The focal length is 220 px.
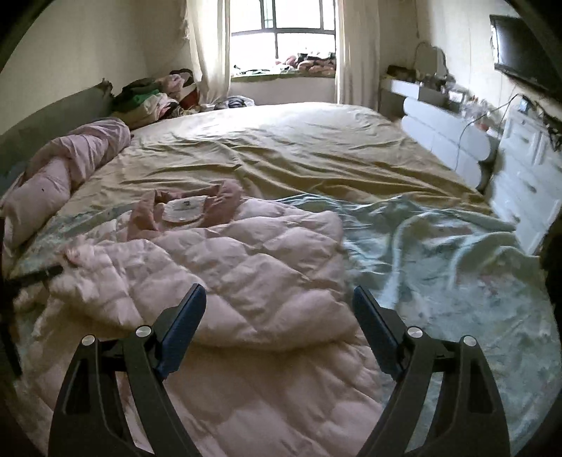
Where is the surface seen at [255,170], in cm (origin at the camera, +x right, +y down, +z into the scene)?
(-5.9, -14.8, 51.6)

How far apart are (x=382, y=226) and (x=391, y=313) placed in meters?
0.271

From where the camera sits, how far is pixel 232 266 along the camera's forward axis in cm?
23.2

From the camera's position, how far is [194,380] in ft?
0.536

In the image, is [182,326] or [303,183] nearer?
[182,326]

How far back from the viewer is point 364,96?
1995 millimetres

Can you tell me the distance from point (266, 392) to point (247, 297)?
0.097 metres

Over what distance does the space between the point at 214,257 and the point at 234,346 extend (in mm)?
104

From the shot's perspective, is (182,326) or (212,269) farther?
(212,269)

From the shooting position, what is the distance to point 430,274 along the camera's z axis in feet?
0.852

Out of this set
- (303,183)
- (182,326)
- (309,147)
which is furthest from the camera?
(309,147)

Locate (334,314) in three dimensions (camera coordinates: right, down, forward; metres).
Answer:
(0.054, 0.082, 0.196)

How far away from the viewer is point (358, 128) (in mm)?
771

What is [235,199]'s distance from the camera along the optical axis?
0.368m

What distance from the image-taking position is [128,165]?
28.02 inches

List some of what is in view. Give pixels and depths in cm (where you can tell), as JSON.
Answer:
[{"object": "tan sheet", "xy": [298, 148], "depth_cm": 61.5}, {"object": "pale green blanket", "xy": [439, 253], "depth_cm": 28.1}, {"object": "jacket", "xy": [245, 267], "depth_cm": 23.3}, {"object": "TV", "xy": [520, 42]}]

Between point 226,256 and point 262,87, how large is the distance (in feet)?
8.342

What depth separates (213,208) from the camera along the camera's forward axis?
0.348 metres
